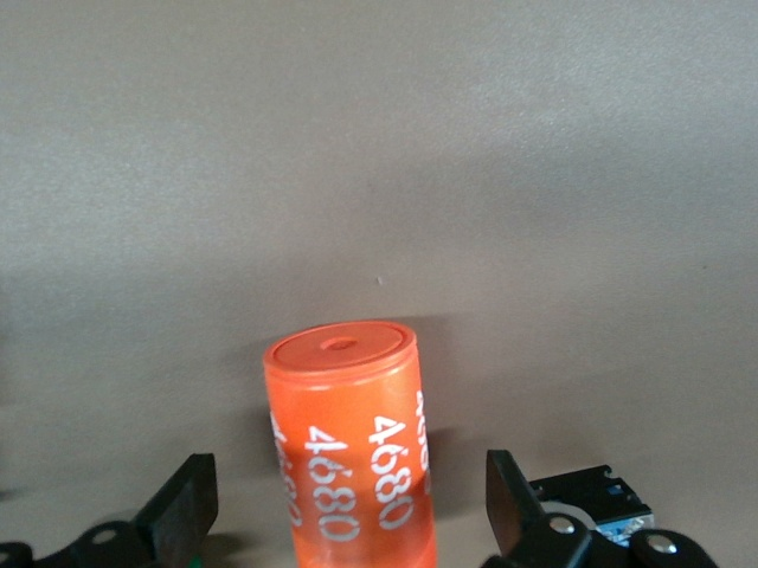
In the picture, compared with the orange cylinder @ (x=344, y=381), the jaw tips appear lower.
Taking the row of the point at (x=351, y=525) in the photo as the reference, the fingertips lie above it.
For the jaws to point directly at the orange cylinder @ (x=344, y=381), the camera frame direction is up.
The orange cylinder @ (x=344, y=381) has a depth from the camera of 12.2 cm.
